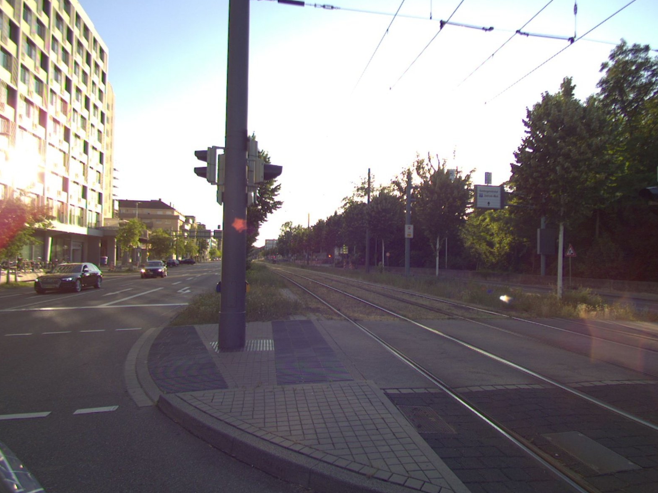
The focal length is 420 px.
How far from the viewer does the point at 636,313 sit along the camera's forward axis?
40.3 ft

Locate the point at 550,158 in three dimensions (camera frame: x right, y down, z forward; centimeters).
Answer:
(829, -321, 1556)

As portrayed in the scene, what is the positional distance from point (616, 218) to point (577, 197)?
2522cm

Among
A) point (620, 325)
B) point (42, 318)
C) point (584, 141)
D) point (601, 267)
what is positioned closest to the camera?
point (620, 325)

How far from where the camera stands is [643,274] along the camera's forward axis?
83.4 ft

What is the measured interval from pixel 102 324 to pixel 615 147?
16034 mm

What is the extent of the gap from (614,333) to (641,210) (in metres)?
20.2

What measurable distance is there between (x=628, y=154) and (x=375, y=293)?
1072 centimetres

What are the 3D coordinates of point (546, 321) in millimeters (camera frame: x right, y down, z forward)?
(5476, 1823, 10480)

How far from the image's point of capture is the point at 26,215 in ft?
83.2

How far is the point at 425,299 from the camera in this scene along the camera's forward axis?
16351mm

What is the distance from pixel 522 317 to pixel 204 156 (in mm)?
8962

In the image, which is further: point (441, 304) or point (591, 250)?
point (591, 250)

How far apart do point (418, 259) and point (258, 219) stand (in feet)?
128

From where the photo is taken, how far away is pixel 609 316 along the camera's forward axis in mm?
11350

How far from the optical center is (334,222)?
5299 centimetres

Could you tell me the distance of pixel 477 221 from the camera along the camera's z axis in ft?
160

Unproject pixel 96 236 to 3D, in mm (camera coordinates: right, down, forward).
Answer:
(-32150, -1411, 58097)

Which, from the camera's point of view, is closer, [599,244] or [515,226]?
[599,244]

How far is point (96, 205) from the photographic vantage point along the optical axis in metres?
57.9

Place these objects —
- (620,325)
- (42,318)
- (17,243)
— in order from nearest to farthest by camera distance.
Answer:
1. (620,325)
2. (42,318)
3. (17,243)

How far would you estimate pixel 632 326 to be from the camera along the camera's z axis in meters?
9.63

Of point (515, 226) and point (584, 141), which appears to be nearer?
point (584, 141)
